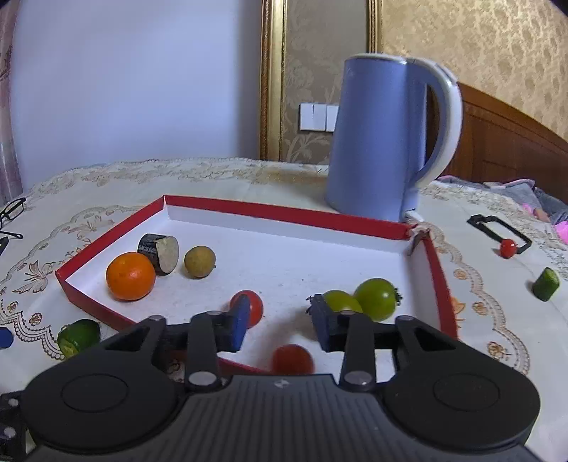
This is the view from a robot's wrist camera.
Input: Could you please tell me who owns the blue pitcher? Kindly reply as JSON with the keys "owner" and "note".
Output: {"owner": null, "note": "I can't tell who owns the pitcher from the photo."}
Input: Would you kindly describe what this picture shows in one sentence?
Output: A black gripper is in front of a white, red-rimmed tray holding small round items in orange, red and green, on a table with a patterned cloth and a blue pitcher behind it.
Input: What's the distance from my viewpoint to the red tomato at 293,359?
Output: about 14.2 cm
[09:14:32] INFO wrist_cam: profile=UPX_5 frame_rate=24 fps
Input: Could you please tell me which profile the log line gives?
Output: The profile is UPX_5.
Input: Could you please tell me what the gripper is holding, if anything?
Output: The gripper does not appear to be holding anything.
